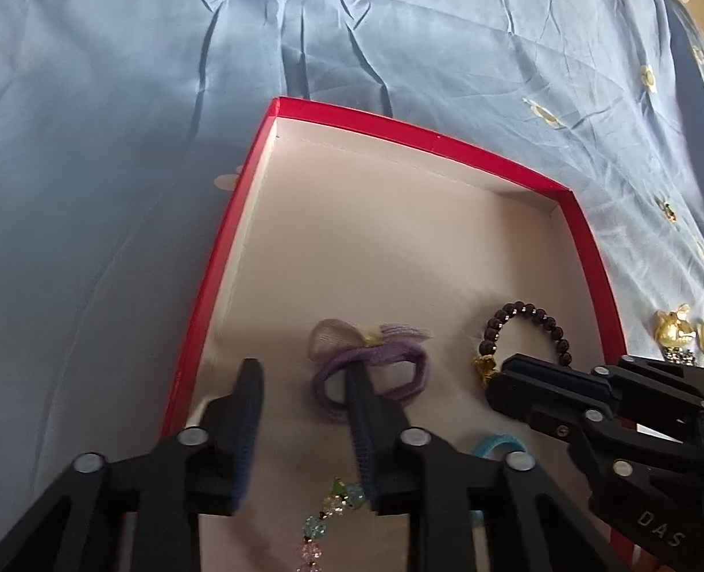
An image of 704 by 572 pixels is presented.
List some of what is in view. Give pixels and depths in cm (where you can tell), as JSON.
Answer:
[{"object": "turquoise hair band", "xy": [496, 443]}, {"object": "gold charm clip", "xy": [672, 331]}, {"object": "pastel bead bracelet", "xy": [310, 552]}, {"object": "red-rimmed box", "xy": [227, 242], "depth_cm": 12.7}, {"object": "bow", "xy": [376, 362]}, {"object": "flowered blue sheet", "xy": [89, 189], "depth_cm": 15.4}]

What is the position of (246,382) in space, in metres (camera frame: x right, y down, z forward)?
(-0.032, 0.030, 0.104)

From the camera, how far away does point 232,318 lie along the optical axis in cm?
13.4

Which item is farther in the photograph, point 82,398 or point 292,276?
point 292,276

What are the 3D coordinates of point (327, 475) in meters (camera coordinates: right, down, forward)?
(-0.007, 0.068, 0.114)

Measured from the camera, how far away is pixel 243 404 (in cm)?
9.3

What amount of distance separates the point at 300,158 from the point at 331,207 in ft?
0.123

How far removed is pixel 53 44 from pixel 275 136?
0.258m

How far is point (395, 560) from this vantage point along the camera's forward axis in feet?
0.340

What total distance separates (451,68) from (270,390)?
1.052ft

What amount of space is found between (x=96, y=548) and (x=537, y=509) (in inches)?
3.55

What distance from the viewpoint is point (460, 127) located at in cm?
23.1

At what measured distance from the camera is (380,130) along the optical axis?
0.626ft

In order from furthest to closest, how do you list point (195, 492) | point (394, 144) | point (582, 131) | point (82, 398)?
point (582, 131), point (394, 144), point (82, 398), point (195, 492)

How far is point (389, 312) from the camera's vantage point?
0.156 m

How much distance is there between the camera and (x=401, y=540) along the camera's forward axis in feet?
0.356

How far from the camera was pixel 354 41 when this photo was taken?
26.8 centimetres

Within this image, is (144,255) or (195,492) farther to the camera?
(144,255)
